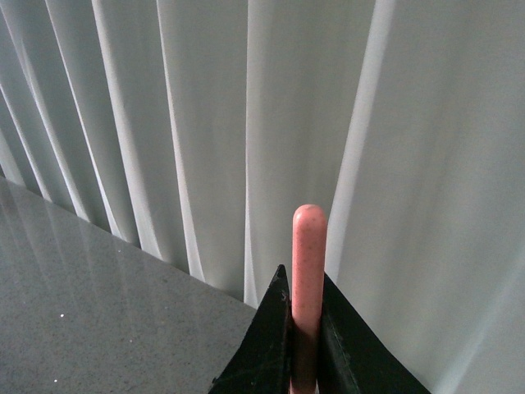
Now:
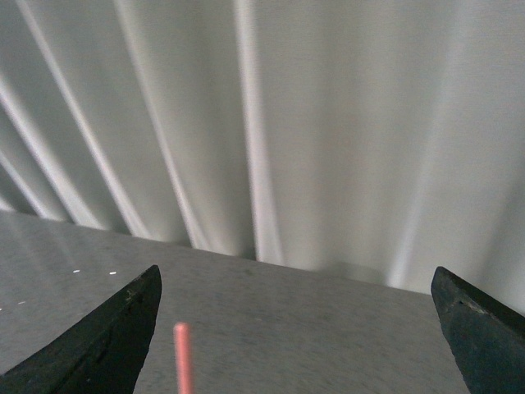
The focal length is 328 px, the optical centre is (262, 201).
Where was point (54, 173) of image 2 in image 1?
[139, 203]
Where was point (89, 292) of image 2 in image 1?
[143, 321]
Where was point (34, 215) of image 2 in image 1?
[106, 230]
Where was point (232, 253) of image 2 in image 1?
hidden
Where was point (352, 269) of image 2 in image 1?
hidden
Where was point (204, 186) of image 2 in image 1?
[273, 253]
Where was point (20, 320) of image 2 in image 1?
[79, 331]
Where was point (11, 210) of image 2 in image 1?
[87, 220]
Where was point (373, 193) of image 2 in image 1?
[436, 301]
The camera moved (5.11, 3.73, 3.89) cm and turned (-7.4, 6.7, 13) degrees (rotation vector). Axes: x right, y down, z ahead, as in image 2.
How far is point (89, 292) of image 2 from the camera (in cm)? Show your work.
Same point in image 1: (143, 321)
Lens distortion: small
With the camera's turn undone = (143, 321) rotated by (7.4, -6.7, -13) degrees = (130, 307)
Shift in x = 130 − 89 = 41 px
Pixels from centre = 130 − 262 = -132 px
Depth = (focal length × move right − pixels from centre × move ahead) / shift = (328 × 5.11 − (-132) × 3.89) / 41 = (1676.08 − (-513.48)) / 41 = 2189.56 / 41 = 53.4 cm
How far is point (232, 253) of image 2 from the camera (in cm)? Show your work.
Same point in image 1: hidden, so can't triangulate
Depth ≈ 55.5 cm
